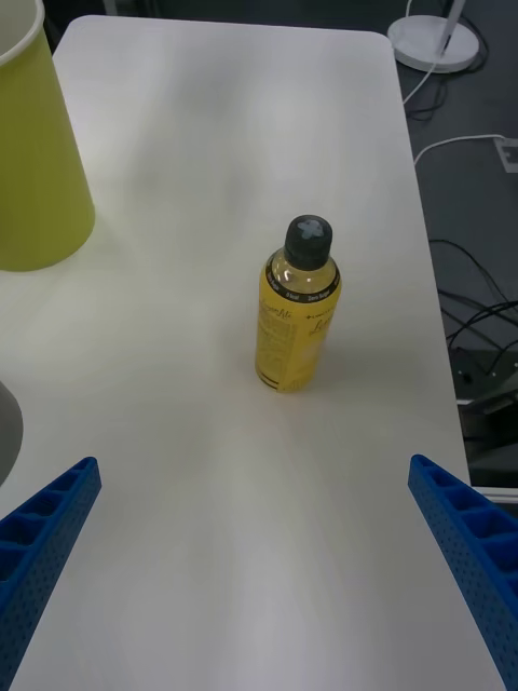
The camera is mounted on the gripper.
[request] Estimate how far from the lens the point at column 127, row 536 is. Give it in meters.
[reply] Approximately 0.371 meters.
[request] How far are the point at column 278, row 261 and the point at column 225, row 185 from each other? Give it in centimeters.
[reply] Around 33.4 centimeters, point to point.
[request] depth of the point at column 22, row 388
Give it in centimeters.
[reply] About 43.7 centimeters from the camera.
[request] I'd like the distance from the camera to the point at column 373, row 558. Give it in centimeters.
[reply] About 36.6 centimeters.
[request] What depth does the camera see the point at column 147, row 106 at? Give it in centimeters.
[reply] About 67.3 centimeters from the camera.
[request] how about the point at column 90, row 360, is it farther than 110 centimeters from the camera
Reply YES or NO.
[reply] NO
